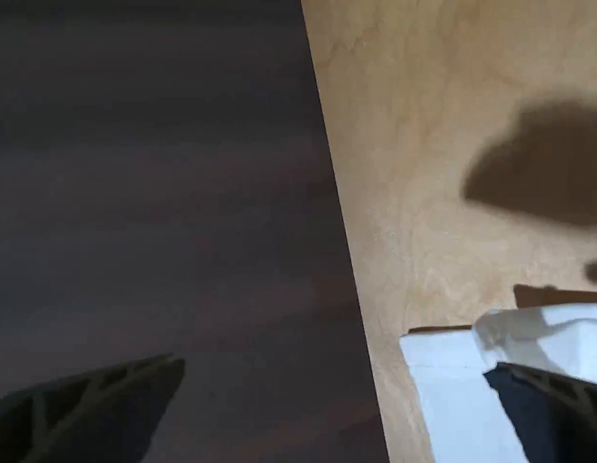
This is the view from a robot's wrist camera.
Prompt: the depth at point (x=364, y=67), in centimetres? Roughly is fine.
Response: 25 centimetres

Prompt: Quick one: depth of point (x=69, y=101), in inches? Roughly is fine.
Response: 27 inches

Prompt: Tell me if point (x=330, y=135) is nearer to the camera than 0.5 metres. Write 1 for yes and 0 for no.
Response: 1

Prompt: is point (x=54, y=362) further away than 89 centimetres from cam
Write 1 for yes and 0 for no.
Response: 0

